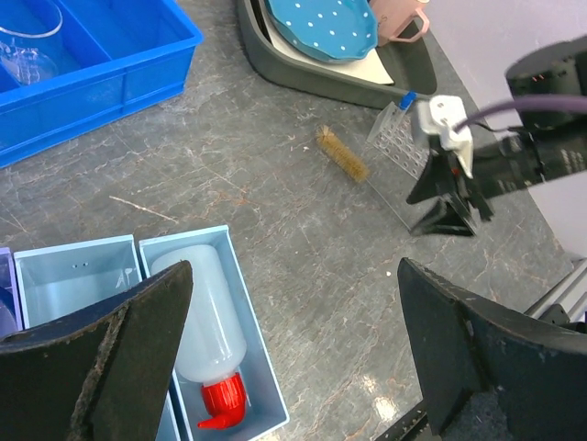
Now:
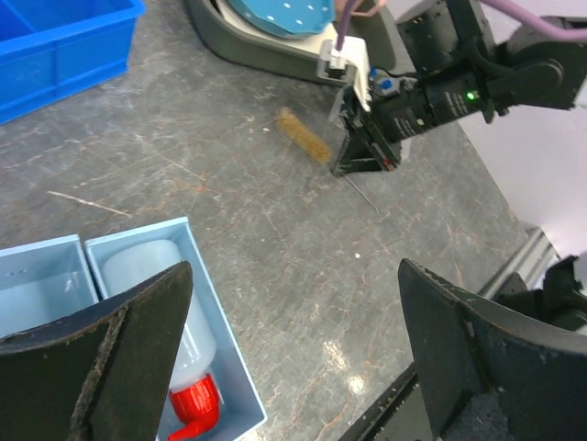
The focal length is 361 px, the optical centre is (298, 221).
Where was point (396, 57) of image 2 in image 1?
[438, 81]
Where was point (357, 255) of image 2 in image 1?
[388, 273]
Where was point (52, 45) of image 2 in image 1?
[124, 70]
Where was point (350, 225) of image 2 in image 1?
[383, 243]
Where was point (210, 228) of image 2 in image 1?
[248, 237]
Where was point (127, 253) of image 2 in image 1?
[173, 254]
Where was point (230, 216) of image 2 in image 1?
[267, 227]
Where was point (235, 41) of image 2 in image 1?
[281, 66]
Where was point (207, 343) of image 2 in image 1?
[238, 343]
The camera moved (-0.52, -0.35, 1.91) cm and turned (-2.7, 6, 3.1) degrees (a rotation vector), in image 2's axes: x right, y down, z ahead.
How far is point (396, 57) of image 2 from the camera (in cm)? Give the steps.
In image 1: (438, 81)
Lens distortion: small
Without the rotation = (438, 81) rotated by (2.7, -6, -3.1) degrees = (390, 60)
Shift in x = 390 − 396 = -6 px, too small to triangulate
Depth ≈ 60.4 cm
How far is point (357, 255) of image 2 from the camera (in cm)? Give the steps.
In image 1: (388, 273)
Lens distortion: small
Without the rotation = (388, 273) rotated by (2.7, -6, -3.1) degrees = (351, 251)
Shift in x = 351 − 357 = -6 px, too small to triangulate
Depth ≈ 47.1 cm
